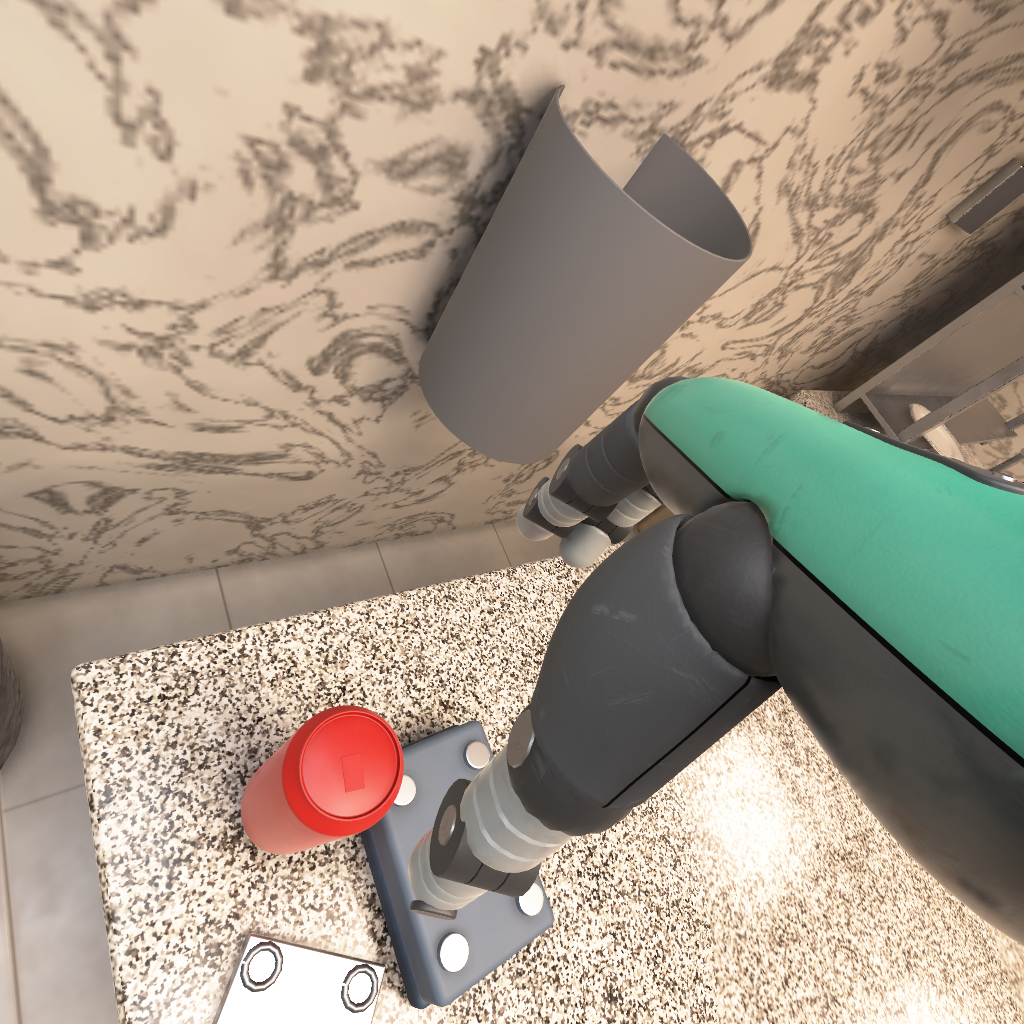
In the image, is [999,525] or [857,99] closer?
[999,525]

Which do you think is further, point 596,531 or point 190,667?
point 190,667

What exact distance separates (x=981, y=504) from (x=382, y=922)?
65.6 cm

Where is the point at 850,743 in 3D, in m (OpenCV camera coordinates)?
(0.043, 0.029, 0.072)

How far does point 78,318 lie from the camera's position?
720mm

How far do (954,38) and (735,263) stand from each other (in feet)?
2.090

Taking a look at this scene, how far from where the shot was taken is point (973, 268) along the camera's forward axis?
68.45 inches

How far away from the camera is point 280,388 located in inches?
38.61

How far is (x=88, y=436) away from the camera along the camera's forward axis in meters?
0.902

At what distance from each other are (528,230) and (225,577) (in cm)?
120.7

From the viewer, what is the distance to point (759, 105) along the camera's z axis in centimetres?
85.5

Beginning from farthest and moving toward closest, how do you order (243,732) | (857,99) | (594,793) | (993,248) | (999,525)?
(993,248) → (857,99) → (243,732) → (594,793) → (999,525)

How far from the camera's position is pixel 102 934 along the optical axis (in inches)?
41.31

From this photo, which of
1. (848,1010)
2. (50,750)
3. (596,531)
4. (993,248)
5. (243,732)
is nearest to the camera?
(596,531)

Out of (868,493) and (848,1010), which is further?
(848,1010)

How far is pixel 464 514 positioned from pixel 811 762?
1177mm

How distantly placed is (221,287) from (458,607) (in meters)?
0.536

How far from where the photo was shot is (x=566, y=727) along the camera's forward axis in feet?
0.359

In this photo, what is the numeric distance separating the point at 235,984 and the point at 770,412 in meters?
0.613

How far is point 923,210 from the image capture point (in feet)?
4.319

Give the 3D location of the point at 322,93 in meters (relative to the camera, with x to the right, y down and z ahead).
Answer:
(-0.202, -0.446, 0.606)

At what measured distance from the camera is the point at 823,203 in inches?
44.78

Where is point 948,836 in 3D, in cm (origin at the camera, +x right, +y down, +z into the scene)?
(4.8, 3.6, 6.3)
